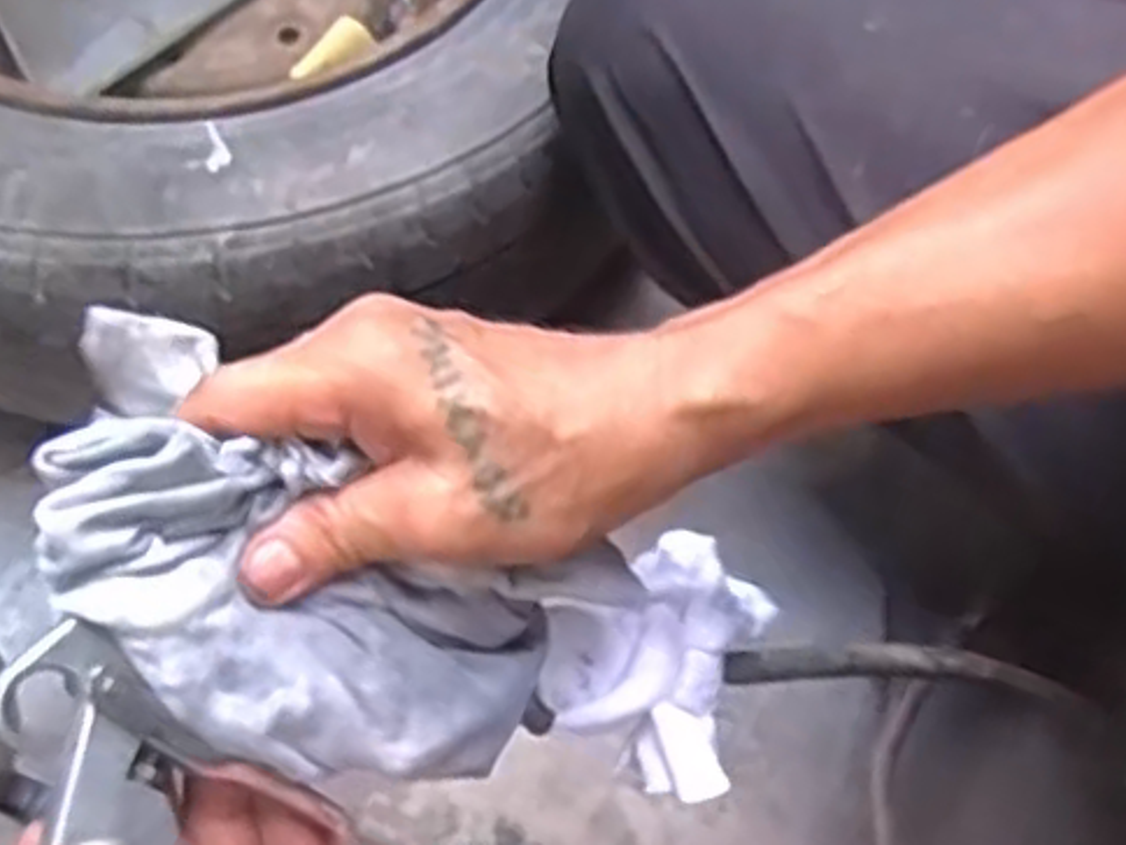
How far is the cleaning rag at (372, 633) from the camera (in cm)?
36.1
